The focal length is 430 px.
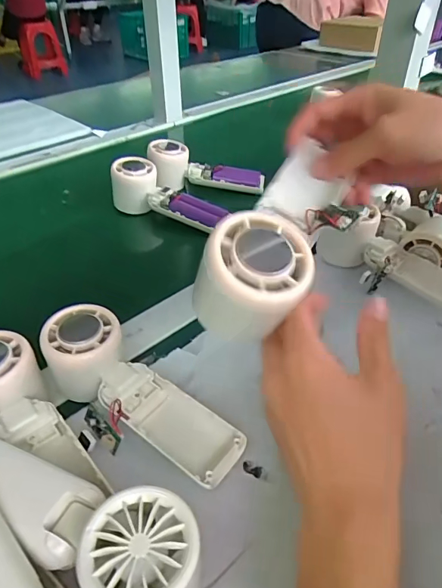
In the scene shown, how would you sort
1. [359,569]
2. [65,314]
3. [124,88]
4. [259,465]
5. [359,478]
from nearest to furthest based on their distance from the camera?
[359,569] → [359,478] → [259,465] → [65,314] → [124,88]

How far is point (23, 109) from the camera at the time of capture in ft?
2.701

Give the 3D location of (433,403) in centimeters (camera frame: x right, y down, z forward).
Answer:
(15.6, 8.1, 31.4)

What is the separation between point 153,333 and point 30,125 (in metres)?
0.583

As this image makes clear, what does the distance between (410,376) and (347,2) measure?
7.170 ft

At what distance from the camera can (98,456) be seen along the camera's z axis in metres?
0.279

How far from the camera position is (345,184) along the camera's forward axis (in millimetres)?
306

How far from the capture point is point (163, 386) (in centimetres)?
31.6

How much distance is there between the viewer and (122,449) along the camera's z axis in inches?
11.14

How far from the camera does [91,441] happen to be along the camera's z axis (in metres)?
0.282

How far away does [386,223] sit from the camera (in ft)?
1.490

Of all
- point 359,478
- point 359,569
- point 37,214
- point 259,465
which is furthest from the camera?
point 37,214

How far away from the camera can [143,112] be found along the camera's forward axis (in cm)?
110.9

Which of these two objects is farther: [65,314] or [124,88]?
[124,88]

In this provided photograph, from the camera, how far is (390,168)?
295 millimetres

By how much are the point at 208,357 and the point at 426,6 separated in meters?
0.420

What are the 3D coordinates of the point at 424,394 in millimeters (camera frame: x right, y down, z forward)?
(153, 75, 321)

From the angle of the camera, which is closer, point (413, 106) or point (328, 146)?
point (413, 106)

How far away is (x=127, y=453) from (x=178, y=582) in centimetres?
11.2

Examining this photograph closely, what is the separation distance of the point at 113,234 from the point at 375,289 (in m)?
0.343

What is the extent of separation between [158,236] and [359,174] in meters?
0.313

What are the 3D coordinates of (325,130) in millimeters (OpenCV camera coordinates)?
(75, -118, 309)

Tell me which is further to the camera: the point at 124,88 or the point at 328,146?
the point at 124,88
